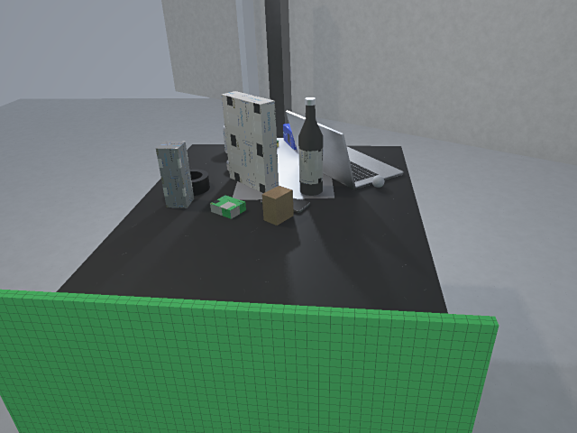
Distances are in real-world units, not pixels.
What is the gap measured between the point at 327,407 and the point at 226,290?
1.168 ft

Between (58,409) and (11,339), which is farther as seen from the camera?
(58,409)

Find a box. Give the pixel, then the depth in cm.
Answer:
(175, 173), 133.2 cm

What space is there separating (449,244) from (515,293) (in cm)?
51.4

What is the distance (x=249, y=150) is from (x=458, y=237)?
1840mm

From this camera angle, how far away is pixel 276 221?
4.148ft

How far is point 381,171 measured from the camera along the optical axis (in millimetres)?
1549

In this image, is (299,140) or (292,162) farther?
(292,162)

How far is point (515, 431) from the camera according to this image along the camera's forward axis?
5.314ft

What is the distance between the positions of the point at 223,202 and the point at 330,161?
0.39m

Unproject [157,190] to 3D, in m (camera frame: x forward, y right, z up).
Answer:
(1.508, -0.444, 0.087)

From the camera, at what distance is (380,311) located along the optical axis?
69.0 cm

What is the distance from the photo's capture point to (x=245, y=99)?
136.4cm

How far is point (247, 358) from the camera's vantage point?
753 mm

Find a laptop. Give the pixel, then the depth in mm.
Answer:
(340, 160), 1423 mm

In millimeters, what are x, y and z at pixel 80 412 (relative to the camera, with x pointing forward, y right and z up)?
(884, -412, -389)

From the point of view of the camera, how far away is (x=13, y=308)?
0.77 meters

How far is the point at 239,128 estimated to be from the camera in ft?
4.69

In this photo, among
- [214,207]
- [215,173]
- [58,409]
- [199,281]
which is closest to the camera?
[58,409]
